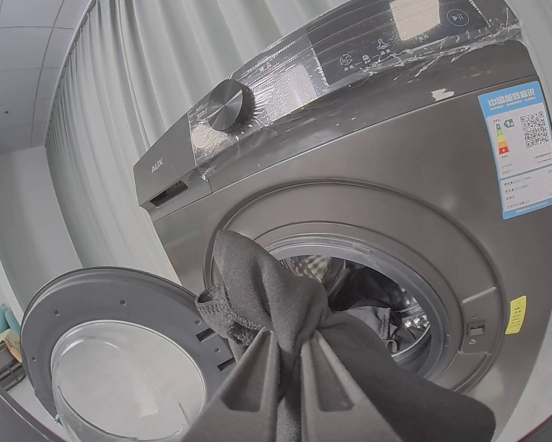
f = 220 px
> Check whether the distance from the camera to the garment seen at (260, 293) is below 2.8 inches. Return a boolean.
false
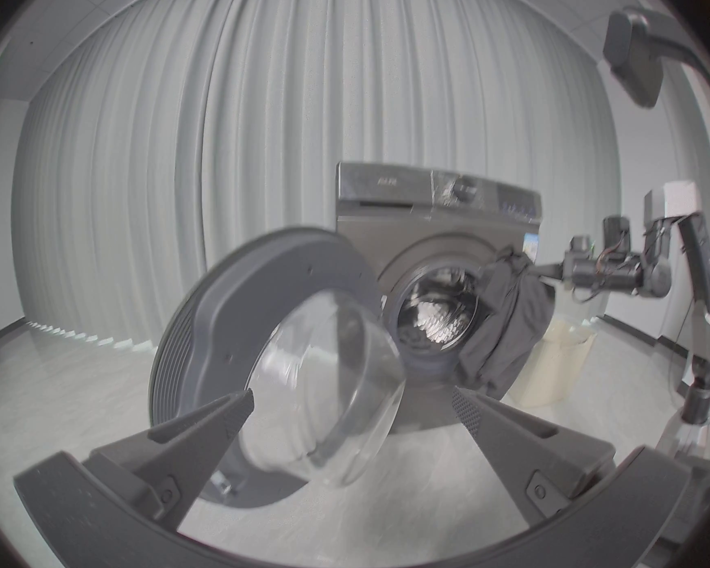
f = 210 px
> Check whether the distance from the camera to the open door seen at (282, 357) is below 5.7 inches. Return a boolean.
false
